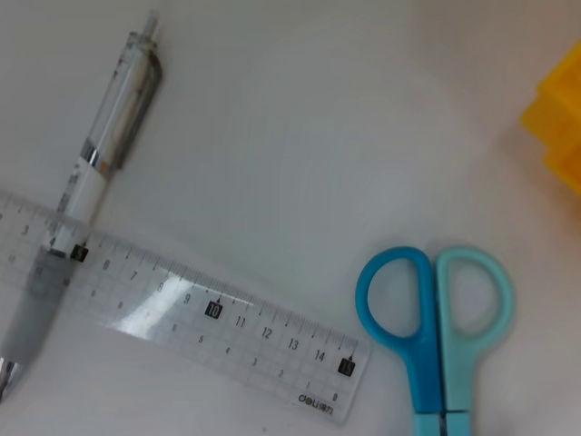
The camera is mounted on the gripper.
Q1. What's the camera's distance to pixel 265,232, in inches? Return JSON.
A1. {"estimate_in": 7.6}

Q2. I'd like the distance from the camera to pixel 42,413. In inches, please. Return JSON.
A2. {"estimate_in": 7.4}

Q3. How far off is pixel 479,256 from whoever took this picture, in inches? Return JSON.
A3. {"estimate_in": 7.3}

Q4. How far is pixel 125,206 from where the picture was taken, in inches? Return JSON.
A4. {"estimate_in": 7.8}

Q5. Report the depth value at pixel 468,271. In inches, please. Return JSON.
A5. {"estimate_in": 7.4}

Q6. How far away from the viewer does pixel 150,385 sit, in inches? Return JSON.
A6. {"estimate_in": 7.4}

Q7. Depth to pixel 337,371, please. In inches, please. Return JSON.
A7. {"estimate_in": 7.3}

